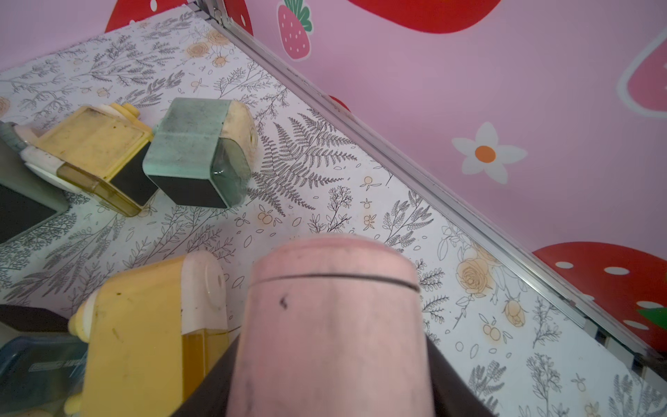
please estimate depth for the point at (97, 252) 0.194 m
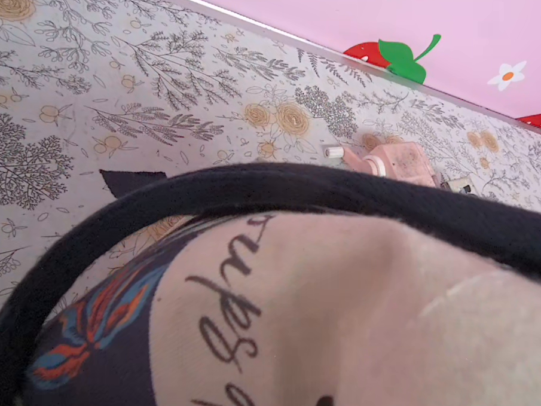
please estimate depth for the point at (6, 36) 0.354 m
